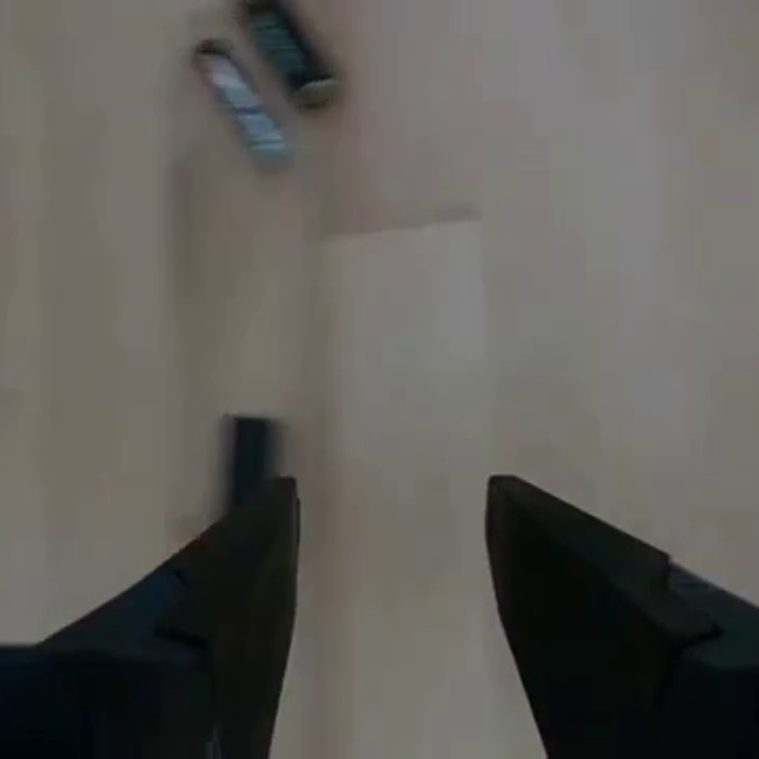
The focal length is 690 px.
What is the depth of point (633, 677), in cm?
6.3
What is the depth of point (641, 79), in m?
0.174
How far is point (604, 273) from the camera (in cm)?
17.2
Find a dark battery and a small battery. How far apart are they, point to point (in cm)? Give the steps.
Dark battery: pixel (287, 49), depth ≈ 19.1 cm
Small battery: pixel (213, 55), depth ≈ 20.2 cm
Gap in the image plane ≈ 2.3 cm
Depth gap = 20.2 − 19.1 = 1.1 cm
Distance = √(gap in the image plane² + depth gap²) = √(2.3² + 1.1²) = 2.5 cm
